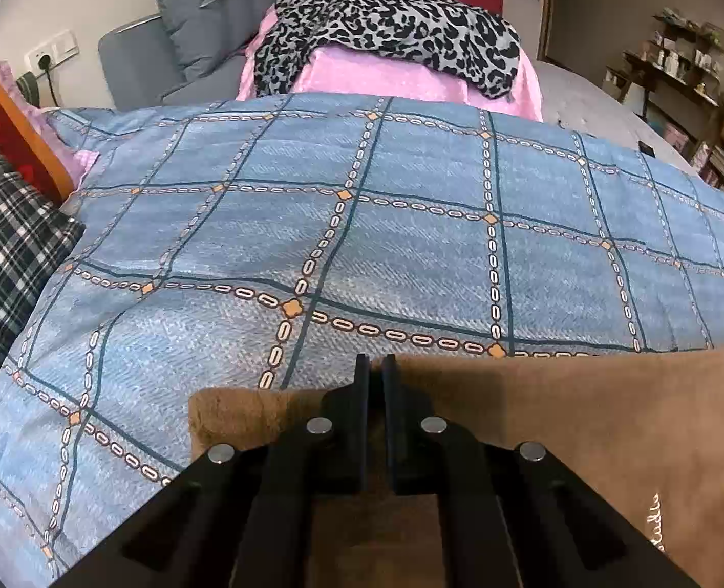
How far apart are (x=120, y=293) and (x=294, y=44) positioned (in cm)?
86.8

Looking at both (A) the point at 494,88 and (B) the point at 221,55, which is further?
(B) the point at 221,55

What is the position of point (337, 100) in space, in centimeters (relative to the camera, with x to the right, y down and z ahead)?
(-3.2, -24.1, 33.9)

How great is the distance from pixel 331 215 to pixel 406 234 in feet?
0.204

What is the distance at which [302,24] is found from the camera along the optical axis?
0.683 meters

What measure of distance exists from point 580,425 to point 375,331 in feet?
0.448

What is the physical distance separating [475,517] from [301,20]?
3.616 feet

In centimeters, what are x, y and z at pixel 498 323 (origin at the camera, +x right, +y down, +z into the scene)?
(8.9, 1.9, 19.2)

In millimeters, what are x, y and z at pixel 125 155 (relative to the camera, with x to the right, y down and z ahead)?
(-336, -191, 320)

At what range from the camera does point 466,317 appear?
0.195 m

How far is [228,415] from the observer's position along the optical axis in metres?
0.124

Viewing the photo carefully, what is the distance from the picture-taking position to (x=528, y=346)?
7.14 inches

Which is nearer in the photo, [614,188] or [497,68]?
[614,188]

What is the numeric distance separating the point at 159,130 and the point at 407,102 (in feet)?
1.137

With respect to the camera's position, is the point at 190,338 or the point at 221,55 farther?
the point at 221,55

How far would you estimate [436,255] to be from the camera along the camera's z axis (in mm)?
226

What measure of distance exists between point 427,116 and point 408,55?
0.381m

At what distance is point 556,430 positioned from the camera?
0.444ft

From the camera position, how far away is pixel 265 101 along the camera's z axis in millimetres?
347

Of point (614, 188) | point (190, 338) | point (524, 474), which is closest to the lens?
point (524, 474)

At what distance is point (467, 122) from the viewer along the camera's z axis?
0.316 metres

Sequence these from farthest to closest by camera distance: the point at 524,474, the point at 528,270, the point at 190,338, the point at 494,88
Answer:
the point at 494,88 > the point at 528,270 > the point at 190,338 > the point at 524,474

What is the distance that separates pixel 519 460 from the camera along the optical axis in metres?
0.066
